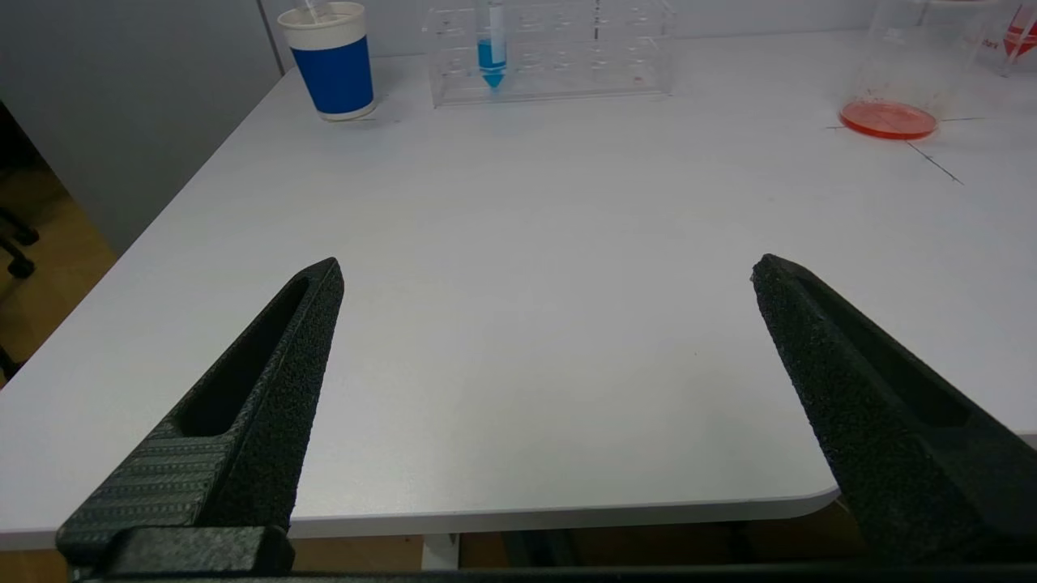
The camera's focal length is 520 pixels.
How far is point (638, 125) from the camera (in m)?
0.469
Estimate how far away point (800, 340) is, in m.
0.103
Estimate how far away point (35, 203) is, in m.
1.990
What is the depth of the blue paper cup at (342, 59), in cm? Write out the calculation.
Real span ≈ 6.4 cm
Edge pixels: (300, 68), (367, 54)
Span in pixels = sqrt((367 - 300)^2 + (68 - 54)^2) = 68 px
Depth = focal length * real span / span in pixels = 520 * 6.4 / 68 = 48.9 cm
